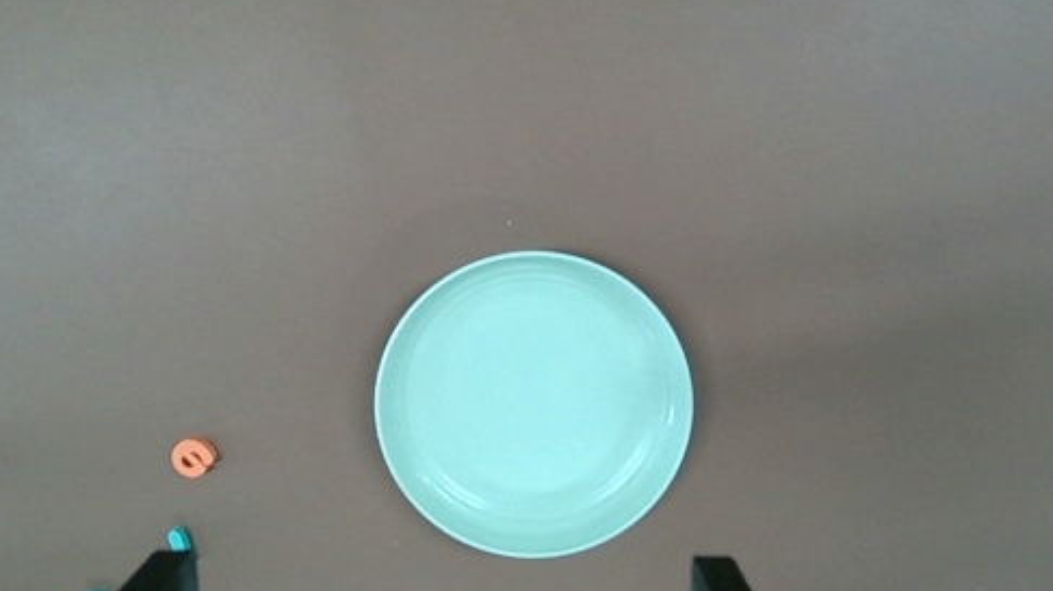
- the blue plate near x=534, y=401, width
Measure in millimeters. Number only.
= 198
